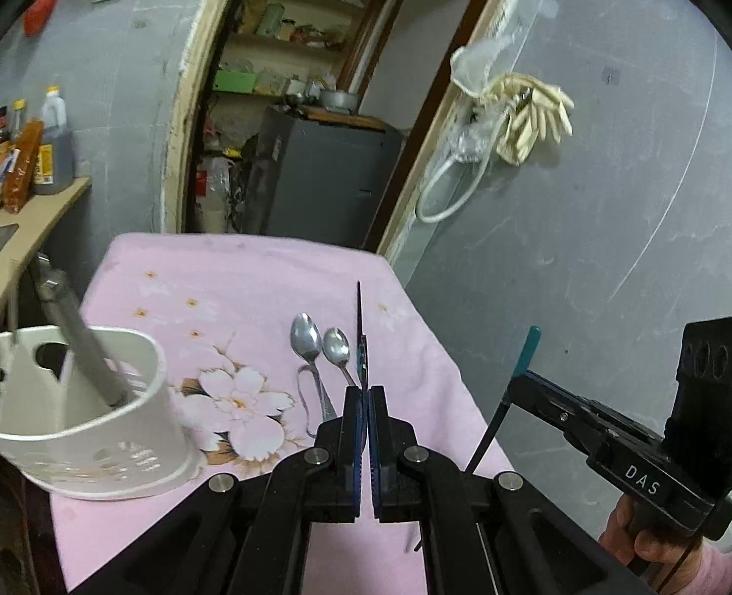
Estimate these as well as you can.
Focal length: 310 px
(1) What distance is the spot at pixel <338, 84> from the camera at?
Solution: 153.8 centimetres.
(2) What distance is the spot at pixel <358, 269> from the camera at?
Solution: 49.6 centimetres.
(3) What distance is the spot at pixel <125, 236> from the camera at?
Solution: 33.8 centimetres.
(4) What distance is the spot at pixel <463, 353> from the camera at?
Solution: 89.5 centimetres.
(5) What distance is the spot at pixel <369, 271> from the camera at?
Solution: 50.6 centimetres.
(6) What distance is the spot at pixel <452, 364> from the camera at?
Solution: 39.6 centimetres.
